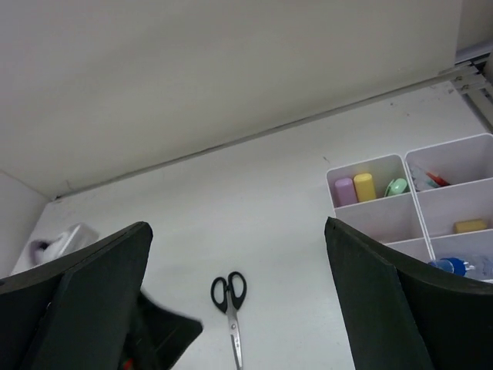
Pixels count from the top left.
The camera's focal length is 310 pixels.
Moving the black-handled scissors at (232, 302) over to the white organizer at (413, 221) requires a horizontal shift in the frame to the right.
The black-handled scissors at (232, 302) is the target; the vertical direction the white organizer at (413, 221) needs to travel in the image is down.
